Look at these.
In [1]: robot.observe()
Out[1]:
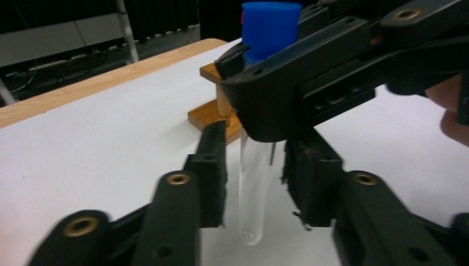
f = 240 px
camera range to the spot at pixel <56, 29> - 1.35 m
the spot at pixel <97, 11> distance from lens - 1.69 m
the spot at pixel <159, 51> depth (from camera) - 2.05 m
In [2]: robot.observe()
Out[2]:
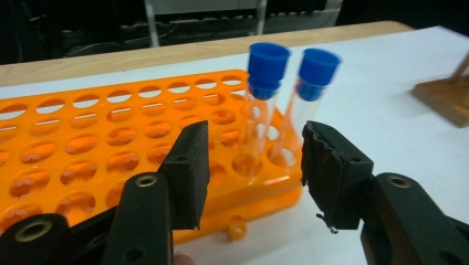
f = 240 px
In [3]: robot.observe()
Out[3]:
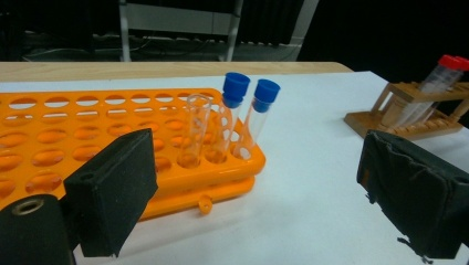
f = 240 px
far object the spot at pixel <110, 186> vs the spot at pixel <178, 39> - the spot at pixel <178, 39>
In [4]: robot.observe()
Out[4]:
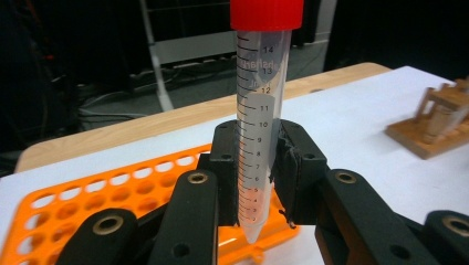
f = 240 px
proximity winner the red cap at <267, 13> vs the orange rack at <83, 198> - the red cap
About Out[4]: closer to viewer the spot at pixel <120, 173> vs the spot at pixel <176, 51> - the spot at pixel <120, 173>
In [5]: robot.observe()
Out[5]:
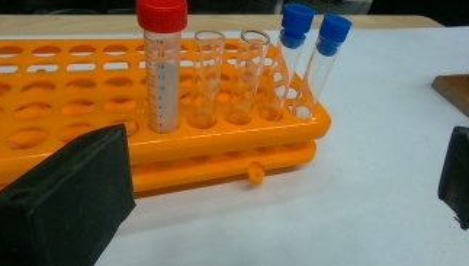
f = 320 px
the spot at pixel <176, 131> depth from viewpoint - 0.19 m
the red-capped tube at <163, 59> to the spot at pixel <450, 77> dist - 0.36 m
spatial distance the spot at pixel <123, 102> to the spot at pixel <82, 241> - 0.14 m
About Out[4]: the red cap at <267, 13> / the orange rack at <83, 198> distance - 0.24 m
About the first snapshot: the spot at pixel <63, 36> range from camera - 1.39 m
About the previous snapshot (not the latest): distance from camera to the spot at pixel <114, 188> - 0.23 m
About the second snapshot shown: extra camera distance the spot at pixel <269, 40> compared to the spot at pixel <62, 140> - 0.29 m
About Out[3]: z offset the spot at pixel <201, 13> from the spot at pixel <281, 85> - 1.20 m
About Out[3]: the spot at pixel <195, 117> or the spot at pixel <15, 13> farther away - the spot at pixel <15, 13>
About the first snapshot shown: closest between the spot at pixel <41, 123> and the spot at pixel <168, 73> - the spot at pixel <41, 123>
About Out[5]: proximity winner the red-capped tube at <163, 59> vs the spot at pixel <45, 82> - the red-capped tube at <163, 59>
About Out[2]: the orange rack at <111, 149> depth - 0.14 m
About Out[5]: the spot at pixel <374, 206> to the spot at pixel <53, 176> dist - 0.21 m
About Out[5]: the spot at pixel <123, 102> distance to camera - 0.20 m
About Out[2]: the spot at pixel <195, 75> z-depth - 0.21 m
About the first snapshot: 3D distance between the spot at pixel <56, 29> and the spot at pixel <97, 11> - 0.43 m
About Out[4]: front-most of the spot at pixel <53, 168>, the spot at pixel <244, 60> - the spot at pixel <244, 60>
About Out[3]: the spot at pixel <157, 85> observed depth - 0.35 m
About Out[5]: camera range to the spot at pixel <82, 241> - 0.07 m
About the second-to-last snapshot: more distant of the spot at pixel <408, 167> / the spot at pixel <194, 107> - the spot at pixel <194, 107>
